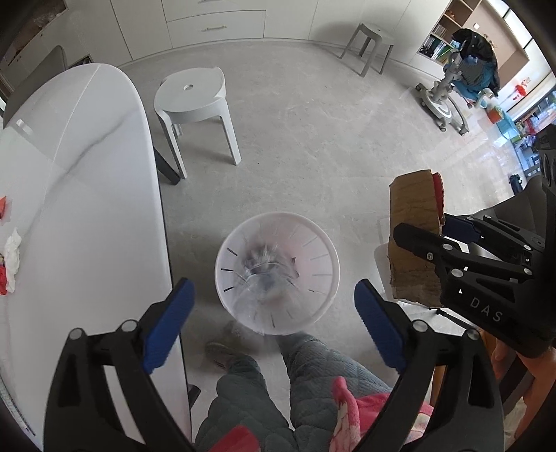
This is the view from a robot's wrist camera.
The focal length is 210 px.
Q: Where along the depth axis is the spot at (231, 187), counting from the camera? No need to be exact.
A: 1.00 m
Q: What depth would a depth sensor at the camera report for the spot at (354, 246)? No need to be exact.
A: 0.99 m
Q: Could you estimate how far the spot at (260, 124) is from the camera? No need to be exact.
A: 1.11 m
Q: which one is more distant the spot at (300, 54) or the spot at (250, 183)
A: The spot at (300, 54)
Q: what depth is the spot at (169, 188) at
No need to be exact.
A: 0.97 m
